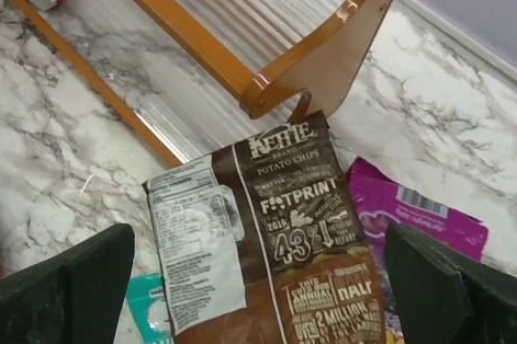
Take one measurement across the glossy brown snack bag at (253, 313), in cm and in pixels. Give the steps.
True span ≈ 16.2 cm
Endpoints: (174, 341), (377, 270)
Apparent span = √((377 − 174)² + (341 − 270)²) = 215 px
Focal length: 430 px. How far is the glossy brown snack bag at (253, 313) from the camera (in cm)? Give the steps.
Distance = focal length × true span ÷ apparent span = 430 × 16.2 ÷ 215 = 32.4 cm
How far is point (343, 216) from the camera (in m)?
0.347
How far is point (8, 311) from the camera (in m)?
0.078
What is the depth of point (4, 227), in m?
0.382
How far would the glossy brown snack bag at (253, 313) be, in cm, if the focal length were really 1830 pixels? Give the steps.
Distance = focal length × true span ÷ apparent span = 1830 × 16.2 ÷ 215 = 137.9 cm
